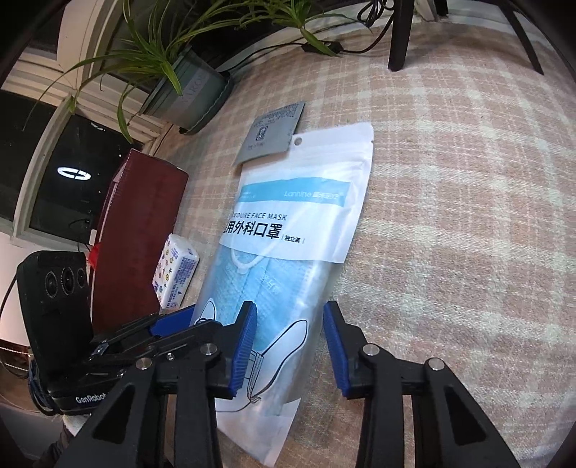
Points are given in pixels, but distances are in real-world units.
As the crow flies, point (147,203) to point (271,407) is 27.8 cm.
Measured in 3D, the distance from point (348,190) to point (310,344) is 9.8 cm.
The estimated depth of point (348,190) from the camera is 13.4 cm.
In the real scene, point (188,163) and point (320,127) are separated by 24.3 cm, point to point.
